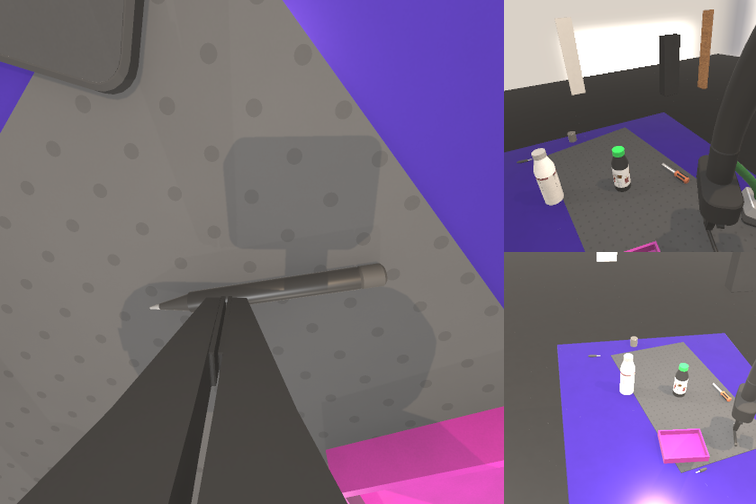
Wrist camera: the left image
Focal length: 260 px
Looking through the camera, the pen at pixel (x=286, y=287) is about 3.8 in away.
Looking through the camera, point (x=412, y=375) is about 4.7 in away.
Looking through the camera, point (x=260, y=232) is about 3.8 in away.
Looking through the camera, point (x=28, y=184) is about 3.8 in away.
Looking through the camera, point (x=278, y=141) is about 3.4 in away.
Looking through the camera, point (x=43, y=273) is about 4.4 in away.
